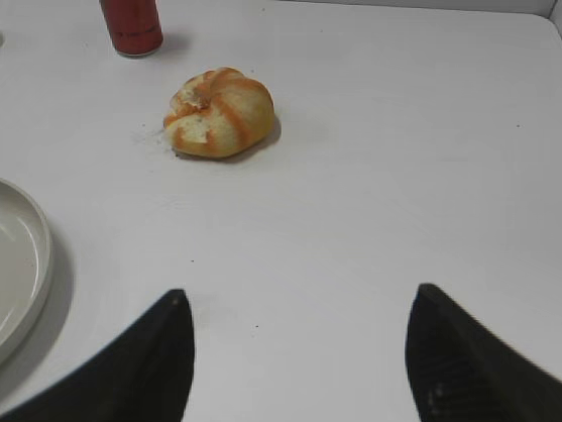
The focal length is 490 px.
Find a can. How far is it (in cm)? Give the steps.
Location: (130, 26)
Edges: (108, 31), (159, 20)
Apparent size = √((159 − 108)² + (31 − 20)²) = 52 px
Real size ≈ 5.6 cm
Depth = focal length × real size / apparent size = 490 × 5.6 / 52 = 52.8 cm
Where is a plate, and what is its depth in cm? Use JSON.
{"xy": [24, 262], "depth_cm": 37.8}
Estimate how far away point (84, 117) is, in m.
0.493
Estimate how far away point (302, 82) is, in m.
0.518
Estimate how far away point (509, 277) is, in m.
0.359
